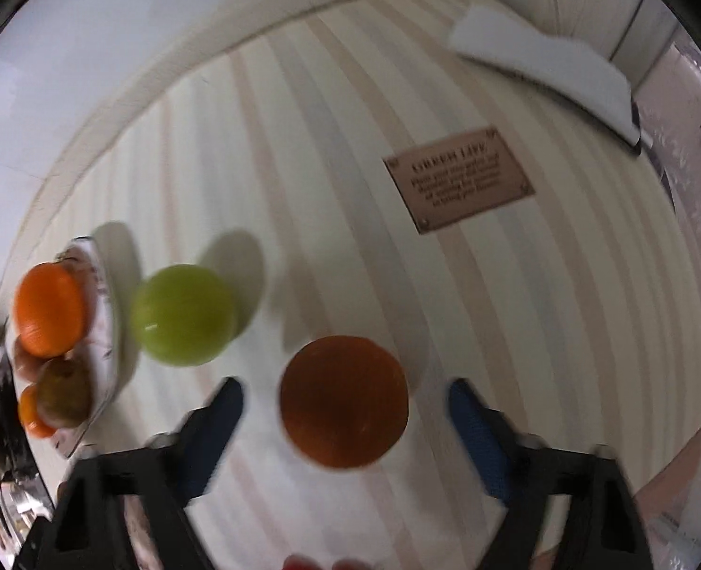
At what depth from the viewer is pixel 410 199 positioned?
147 mm

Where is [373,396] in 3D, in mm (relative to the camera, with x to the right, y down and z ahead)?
(8, 38, 95)

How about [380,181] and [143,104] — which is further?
[143,104]

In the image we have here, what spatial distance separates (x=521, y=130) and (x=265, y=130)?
16.4 centimetres

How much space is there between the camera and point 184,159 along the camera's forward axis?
184mm

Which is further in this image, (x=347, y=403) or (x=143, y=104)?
(x=143, y=104)

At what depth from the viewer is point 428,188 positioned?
14.5 cm

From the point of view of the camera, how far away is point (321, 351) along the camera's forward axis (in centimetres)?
10.3

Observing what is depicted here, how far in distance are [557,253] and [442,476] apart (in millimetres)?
134

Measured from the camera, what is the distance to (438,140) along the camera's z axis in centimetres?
14.8

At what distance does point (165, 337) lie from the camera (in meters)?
0.110

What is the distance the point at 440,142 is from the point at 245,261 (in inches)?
5.17

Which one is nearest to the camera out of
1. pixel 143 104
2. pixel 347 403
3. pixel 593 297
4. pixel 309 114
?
pixel 347 403

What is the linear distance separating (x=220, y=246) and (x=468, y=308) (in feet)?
0.474

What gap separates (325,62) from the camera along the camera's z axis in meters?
0.171

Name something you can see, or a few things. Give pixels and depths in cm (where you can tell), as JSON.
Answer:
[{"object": "white folded cloth", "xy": [550, 62]}, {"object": "dark orange", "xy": [345, 402], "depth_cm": 9.3}, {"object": "plate", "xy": [106, 284], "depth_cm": 15.1}, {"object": "brown label", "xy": [460, 180], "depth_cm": 14.3}]

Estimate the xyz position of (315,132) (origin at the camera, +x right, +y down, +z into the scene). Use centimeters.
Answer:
(-2.1, -9.5, 16.3)

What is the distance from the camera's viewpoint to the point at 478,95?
14.6cm
